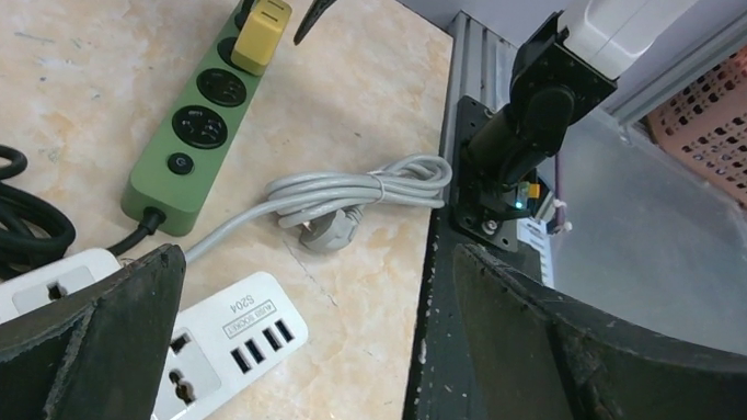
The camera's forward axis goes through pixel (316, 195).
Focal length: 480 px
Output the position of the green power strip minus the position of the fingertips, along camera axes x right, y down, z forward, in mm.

(-84, -37, 137)

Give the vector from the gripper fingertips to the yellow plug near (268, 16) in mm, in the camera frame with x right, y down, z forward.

(-34, -145, 184)

